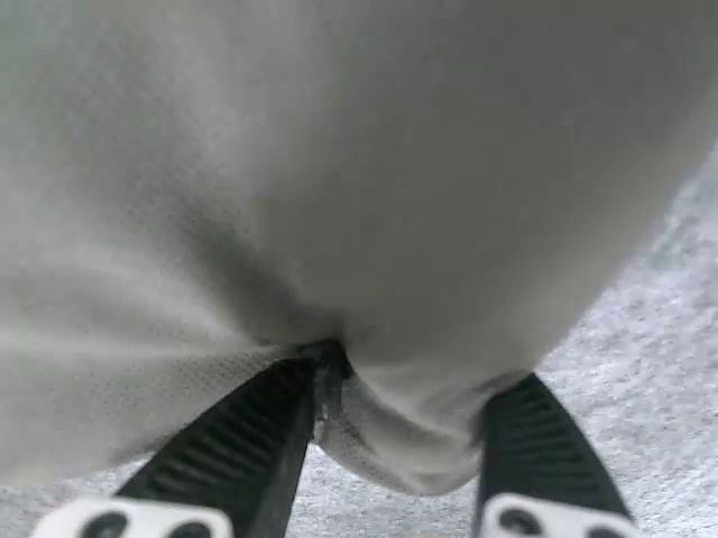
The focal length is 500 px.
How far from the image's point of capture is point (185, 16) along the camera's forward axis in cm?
7.3

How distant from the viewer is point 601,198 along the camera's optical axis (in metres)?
0.09

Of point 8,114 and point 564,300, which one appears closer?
point 8,114

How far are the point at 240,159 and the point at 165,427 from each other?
8.8cm

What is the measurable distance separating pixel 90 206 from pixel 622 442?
0.542ft

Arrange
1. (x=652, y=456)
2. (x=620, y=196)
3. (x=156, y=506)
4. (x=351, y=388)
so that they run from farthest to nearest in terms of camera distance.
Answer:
1. (x=652, y=456)
2. (x=351, y=388)
3. (x=620, y=196)
4. (x=156, y=506)

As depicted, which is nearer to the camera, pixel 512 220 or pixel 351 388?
pixel 512 220

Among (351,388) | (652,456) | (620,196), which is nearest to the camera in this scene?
(620,196)

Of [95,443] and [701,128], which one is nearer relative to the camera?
[701,128]

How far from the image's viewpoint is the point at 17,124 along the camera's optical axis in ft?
0.27

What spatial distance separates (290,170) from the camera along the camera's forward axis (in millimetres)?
91

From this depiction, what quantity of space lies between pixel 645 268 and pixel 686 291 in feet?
0.05

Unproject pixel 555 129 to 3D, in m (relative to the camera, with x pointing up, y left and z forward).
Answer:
(0.023, -0.031, 0.085)

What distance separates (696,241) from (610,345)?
35 mm

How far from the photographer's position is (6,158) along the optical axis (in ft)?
0.29

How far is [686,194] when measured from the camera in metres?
0.10

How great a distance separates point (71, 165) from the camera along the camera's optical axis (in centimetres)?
8.9

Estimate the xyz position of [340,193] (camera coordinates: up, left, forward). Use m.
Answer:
(0.014, 0.006, 0.094)

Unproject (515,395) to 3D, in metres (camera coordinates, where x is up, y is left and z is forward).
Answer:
(-0.028, -0.032, 0.111)

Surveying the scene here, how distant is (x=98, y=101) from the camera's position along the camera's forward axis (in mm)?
82

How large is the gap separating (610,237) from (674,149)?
0.02 metres

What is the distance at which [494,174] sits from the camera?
0.298ft
